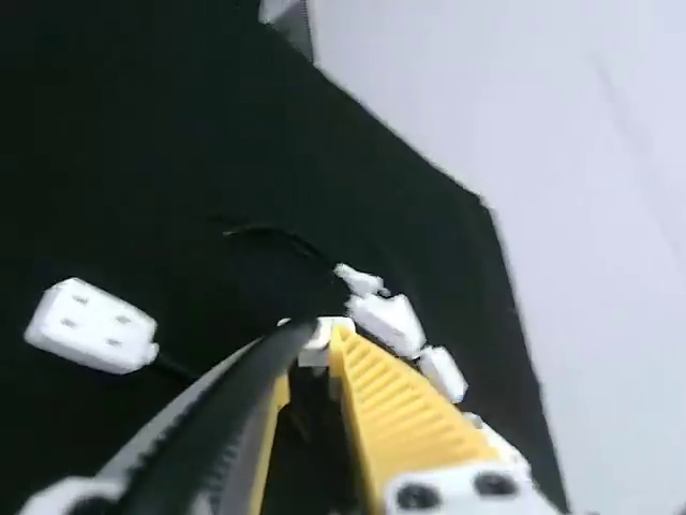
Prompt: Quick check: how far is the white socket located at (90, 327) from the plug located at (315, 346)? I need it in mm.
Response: 147 millimeters or so.

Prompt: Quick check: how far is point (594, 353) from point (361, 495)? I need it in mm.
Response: 696 millimeters or so.

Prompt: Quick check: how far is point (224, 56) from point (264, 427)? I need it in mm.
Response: 368 millimeters or so.

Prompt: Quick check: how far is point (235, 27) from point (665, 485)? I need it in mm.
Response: 728 millimeters or so.

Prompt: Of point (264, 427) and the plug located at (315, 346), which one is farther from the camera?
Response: The plug located at (315, 346) is deeper.

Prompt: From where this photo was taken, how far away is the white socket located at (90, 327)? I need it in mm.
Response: It's 231 millimeters away.

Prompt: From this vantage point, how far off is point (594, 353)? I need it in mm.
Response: Roughly 679 millimeters from the viewpoint.

